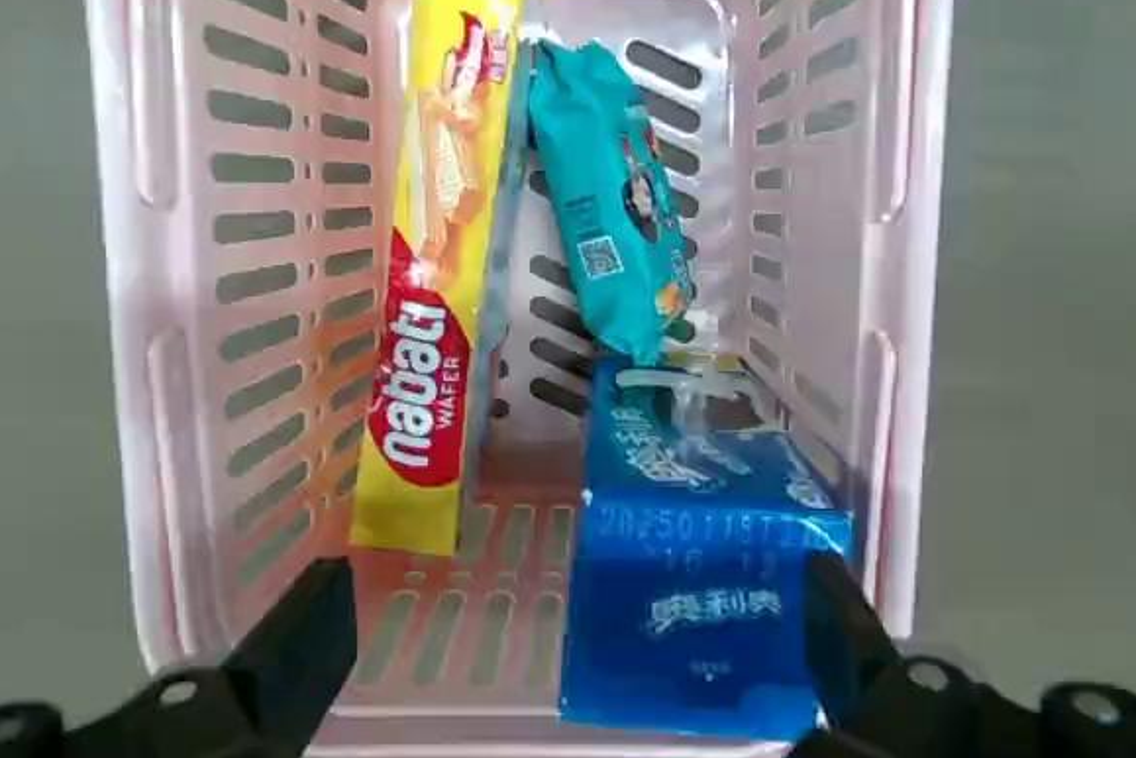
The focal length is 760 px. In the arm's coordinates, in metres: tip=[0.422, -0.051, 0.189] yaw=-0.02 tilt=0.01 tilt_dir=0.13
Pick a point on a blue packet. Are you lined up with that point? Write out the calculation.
Blue packet: at (703, 572)
Spot straight below the gripper: (586, 541)
Gap right in the image ≈ 0.025 m
Gap up in the image ≈ -0.007 m
Image right, in the arm's axes = (cos(yaw), sin(yaw)) = (cos(-0.02), sin(-0.02)) = (1.000, -0.020)
Image up, in the arm's axes = (-sin(yaw), cos(yaw)) = (0.020, 1.000)
Move = gap right · image right + gap up · image up = 0.025 · (1.000, -0.020) + (-0.007) · (0.020, 1.000) = (0.025, -0.007) m
Goal = tip + move = (0.422, -0.051) + (0.025, -0.007) = (0.447, -0.058) m
Distance to move = √(0.025² + (-0.007)²) = 0.026 m
Lined up (within 0.02 m)? 0.026 ≥ 0.02, so no
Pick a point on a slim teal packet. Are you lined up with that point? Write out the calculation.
Slim teal packet: at (609, 201)
Spot straight below the gripper: (586, 541)
Gap right in the image ≈ 0.004 m
Gap up in the image ≈ 0.073 m
Image right, in the arm's axes = (cos(yaw), sin(yaw)) = (cos(-0.02), sin(-0.02)) = (1.000, -0.020)
Image up, in the arm's axes = (-sin(yaw), cos(yaw)) = (0.020, 1.000)
Move = gap right · image right + gap up · image up = 0.004 · (1.000, -0.020) + 0.073 · (0.020, 1.000) = (0.005, 0.073) m
Goal = tip + move = (0.422, -0.051) + (0.005, 0.073) = (0.427, 0.022) m
Distance to move = √(0.005² + 0.073²) = 0.073 m
Lined up (within 0.02 m)? 0.073 ≥ 0.02, so no
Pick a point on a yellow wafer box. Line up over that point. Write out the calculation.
Yellow wafer box: at (438, 328)
Spot straight below the gripper: (586, 541)
Gap right in the image ≈ -0.049 m
Gap up in the image ≈ 0.034 m
Image right, in the arm's axes = (cos(yaw), sin(yaw)) = (cos(-0.02), sin(-0.02)) = (1.000, -0.020)
Image up, in the arm's axes = (-sin(yaw), cos(yaw)) = (0.020, 1.000)
Move = gap right · image right + gap up · image up = -0.049 · (1.000, -0.020) + 0.034 · (0.020, 1.000) = (-0.048, 0.035) m
Goal = tip + move = (0.422, -0.051) + (-0.048, 0.035) = (0.374, -0.016) m
Distance to move = √((-0.048)² + 0.035²) = 0.059 m
Lined up to begin with (within 0.02 m)? 0.059 ≥ 0.02, so no
